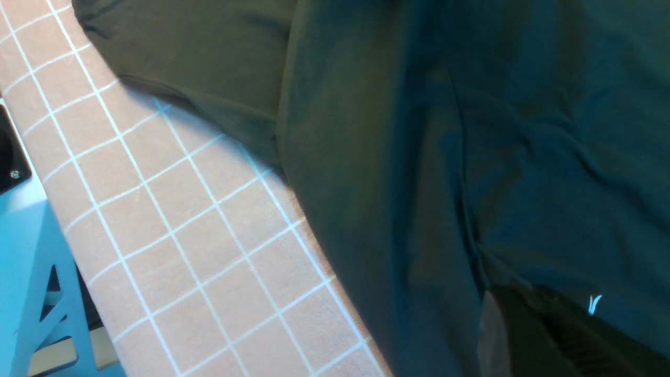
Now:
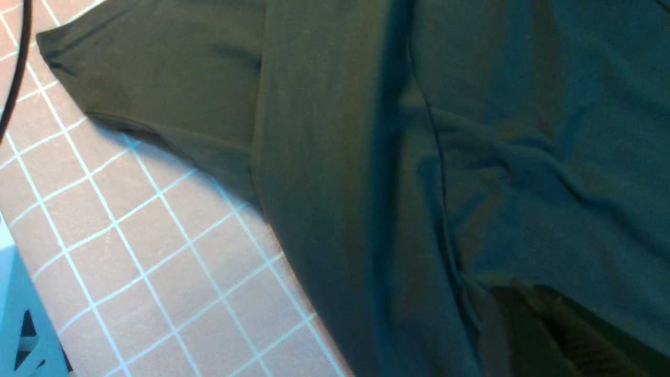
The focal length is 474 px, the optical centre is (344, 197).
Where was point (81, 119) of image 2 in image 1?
[113, 82]
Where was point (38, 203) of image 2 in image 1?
[71, 160]
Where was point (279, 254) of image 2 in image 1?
[302, 219]
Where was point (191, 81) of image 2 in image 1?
[221, 49]
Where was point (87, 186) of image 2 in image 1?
[117, 146]
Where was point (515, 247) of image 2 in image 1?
[531, 221]
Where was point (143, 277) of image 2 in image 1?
[171, 235]
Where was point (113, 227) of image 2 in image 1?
[142, 186]
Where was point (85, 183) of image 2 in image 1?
[116, 142]
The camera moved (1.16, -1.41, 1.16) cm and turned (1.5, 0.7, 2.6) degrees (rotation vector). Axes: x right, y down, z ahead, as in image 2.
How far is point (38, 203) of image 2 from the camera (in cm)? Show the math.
In image 1: (71, 160)
Lens distortion: small
Without the rotation = (71, 160) rotated by (-1.5, -0.7, -2.6) degrees = (62, 185)
Shift in x = 62 − 38 = 24 px
Pixels from centre = 62 − 344 = -282 px
Depth = (focal length × move right − pixels from centre × move ahead) ÷ shift = (474 × 1.16 − (-282) × 1.16) ÷ 24 = (549.84 − (-327.12)) ÷ 24 = 876.96 ÷ 24 = 36.5 cm
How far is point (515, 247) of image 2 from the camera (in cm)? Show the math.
In image 1: (531, 221)
Lens distortion: small
Without the rotation = (531, 221) rotated by (-1.5, -0.7, -2.6) degrees = (526, 225)
Shift in y = 225 − 247 = -22 px
Pixels from centre = 225 − 197 = 28 px
Depth = (focal length × move down − pixels from centre × move ahead) ÷ shift = (474 × (-1.41) − 28 × 1.16) ÷ (-22) = (-668.34 − 32.48) ÷ (-22) = -700.82 ÷ (-22) = 31.9 cm
